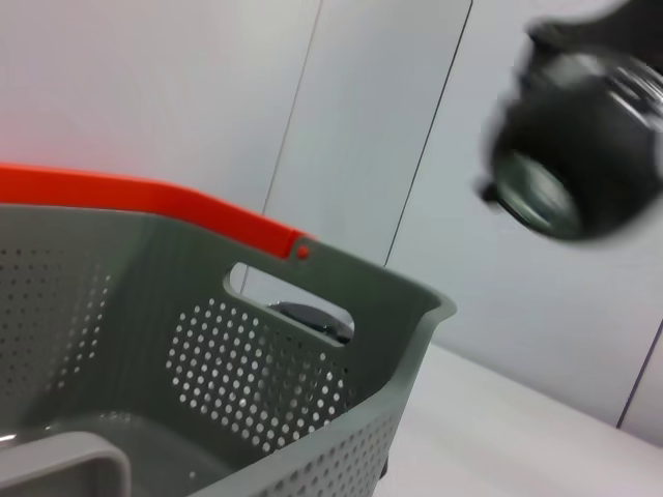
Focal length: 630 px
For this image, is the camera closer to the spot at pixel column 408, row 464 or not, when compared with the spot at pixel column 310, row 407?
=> No
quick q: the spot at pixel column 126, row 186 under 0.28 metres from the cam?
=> No
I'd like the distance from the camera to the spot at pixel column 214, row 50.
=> 0.514 metres
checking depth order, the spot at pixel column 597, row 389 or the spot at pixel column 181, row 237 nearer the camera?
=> The spot at pixel column 181, row 237
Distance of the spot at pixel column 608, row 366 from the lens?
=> 0.857 metres
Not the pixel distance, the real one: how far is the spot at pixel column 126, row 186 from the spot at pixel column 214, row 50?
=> 0.143 metres
